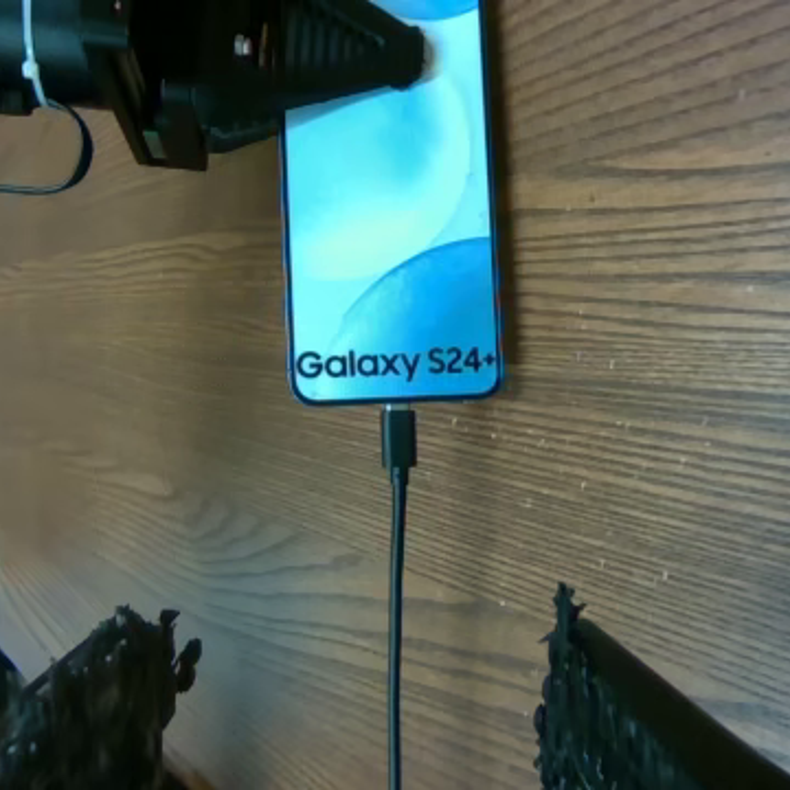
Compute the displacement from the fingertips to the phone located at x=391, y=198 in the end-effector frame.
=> 0.7 cm to the right, 3.0 cm up and 18.0 cm forward to reach the phone located at x=391, y=198.
